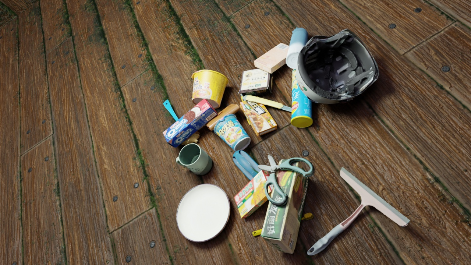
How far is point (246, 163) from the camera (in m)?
1.079
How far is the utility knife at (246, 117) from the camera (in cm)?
124.9
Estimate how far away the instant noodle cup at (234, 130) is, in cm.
117.8
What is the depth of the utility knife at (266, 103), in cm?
119.8
